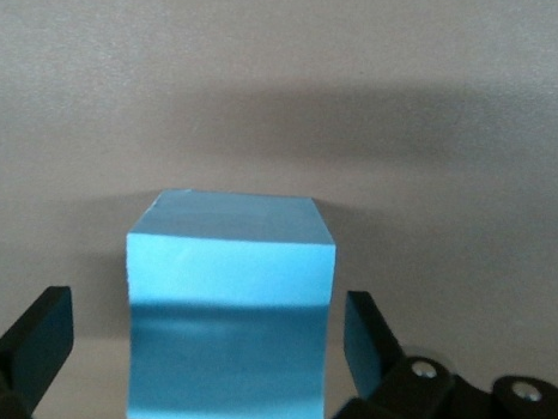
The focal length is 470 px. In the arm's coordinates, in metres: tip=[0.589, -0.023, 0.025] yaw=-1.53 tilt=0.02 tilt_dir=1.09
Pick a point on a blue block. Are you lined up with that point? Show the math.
Blue block: pixel (229, 331)
Going straight down, the gripper lands at: (209, 318)
Offset right in the picture ≈ 0.008 m
Offset up in the picture ≈ 0.011 m (measured in the arm's xy plane; from this camera angle, the point appears below the landing spot)
Picture right, in the arm's axes = (cos(yaw), sin(yaw)) = (cos(-1.53), sin(-1.53)) = (0.041, -0.999)
Picture up, in the arm's axes = (-sin(yaw), cos(yaw)) = (0.999, 0.041)
Move = offset right × picture right + offset up × picture up = 0.008 × (0.041, -0.999) + 0.011 × (0.999, 0.041) = (0.011, -0.008) m
Goal = tip + move = (0.589, -0.023) + (0.011, -0.008) = (0.600, -0.031) m
Distance to move = √(0.011² + (-0.008)²) = 0.014 m
Lined up (within 0.02 m)? 0.014 < 0.02, so yes
